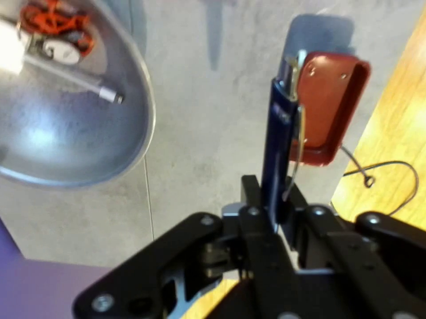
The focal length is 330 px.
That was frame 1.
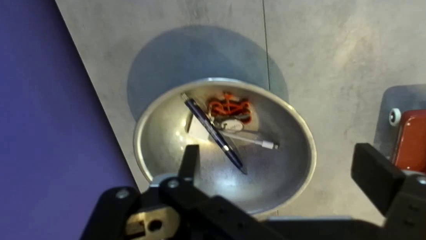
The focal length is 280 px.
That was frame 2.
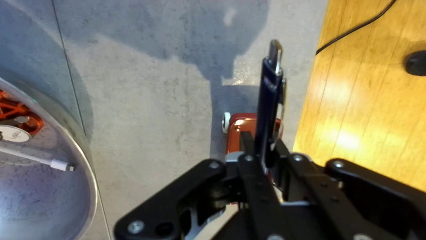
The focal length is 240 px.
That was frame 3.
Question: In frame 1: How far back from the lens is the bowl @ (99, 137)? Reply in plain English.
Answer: The distance from the camera to the bowl @ (99, 137) is 0.32 m.

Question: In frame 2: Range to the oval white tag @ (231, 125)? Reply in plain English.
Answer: The camera is separated from the oval white tag @ (231, 125) by 0.36 m.

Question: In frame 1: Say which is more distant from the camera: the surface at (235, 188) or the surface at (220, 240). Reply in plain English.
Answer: Comparing the surface at (235, 188) with the surface at (220, 240), the object at greater depth is the surface at (235, 188).

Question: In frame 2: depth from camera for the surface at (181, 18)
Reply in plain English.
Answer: Relative to the camera, the surface at (181, 18) sits at a depth of 0.31 m.

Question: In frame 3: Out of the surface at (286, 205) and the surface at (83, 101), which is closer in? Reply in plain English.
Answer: Of the surface at (286, 205) and the surface at (83, 101), the lower depth value goes to the surface at (286, 205).

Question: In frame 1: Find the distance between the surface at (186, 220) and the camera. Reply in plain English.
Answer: Relative to the camera, the surface at (186, 220) sits at a depth of 0.12 m.

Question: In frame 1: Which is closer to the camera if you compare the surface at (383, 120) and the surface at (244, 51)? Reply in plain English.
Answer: From the camera's viewpoint, the closer of the surface at (383, 120) and the surface at (244, 51) is the surface at (244, 51).

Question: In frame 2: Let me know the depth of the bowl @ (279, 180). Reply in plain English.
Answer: The depth of the bowl @ (279, 180) is 0.35 m.

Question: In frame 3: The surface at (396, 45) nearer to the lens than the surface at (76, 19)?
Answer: no

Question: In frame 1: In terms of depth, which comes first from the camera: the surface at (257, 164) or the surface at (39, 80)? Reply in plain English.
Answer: In the depth comparison of the surface at (257, 164) and the surface at (39, 80), the closer one is the surface at (39, 80).

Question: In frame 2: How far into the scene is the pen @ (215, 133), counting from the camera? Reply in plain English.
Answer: The pen @ (215, 133) is at a depth of 0.35 m.

